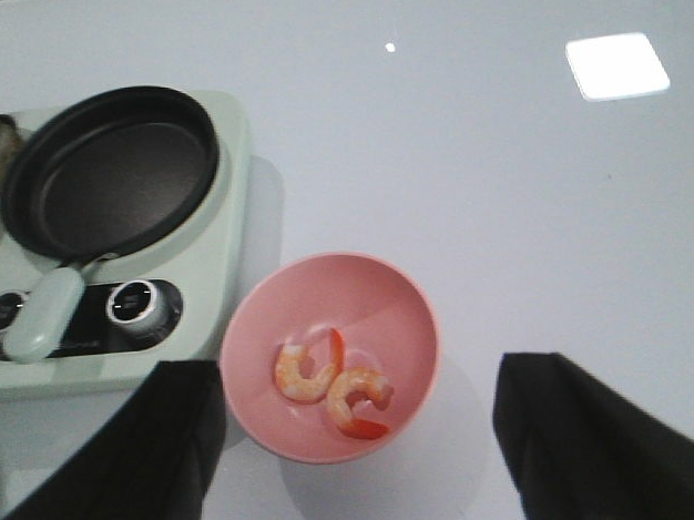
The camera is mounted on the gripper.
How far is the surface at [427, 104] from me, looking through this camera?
About 50.7cm
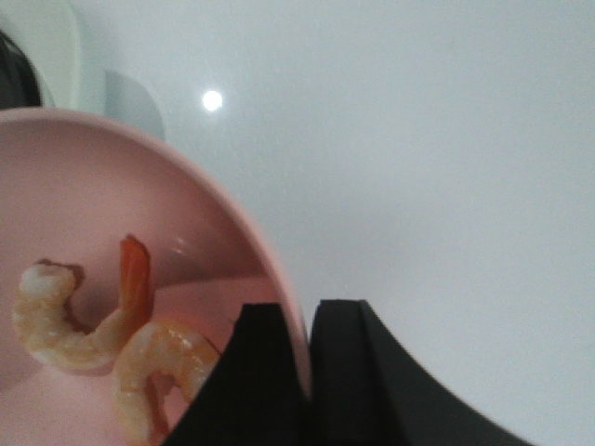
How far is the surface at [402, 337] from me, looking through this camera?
About 25.1cm
